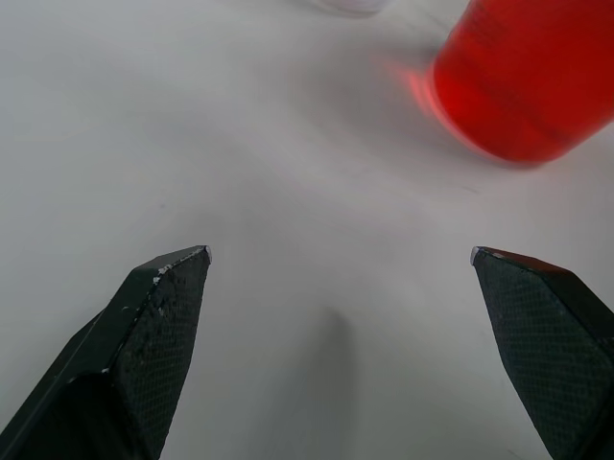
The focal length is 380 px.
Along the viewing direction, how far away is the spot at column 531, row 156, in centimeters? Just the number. 17.8
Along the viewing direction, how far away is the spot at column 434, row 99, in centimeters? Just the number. 19.1
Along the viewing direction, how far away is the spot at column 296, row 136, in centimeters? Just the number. 15.4
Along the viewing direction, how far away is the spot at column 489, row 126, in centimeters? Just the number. 17.0
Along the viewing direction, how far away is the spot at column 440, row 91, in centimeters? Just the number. 18.3
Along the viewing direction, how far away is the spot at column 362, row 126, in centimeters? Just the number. 17.0
